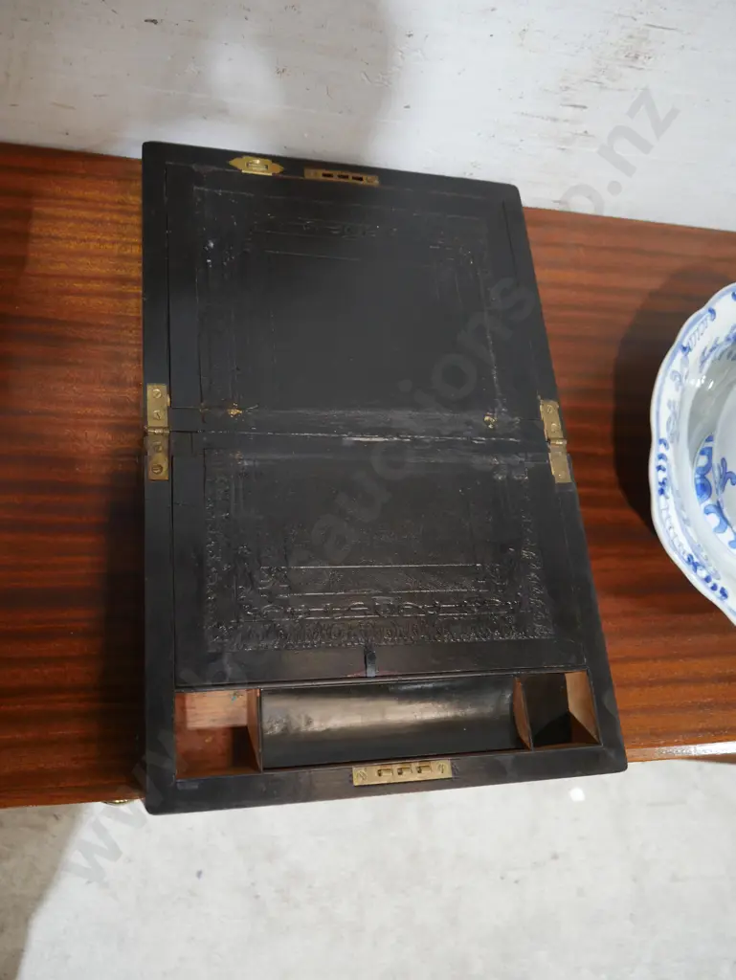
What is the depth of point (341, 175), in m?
0.708
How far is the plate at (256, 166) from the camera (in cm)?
69.0
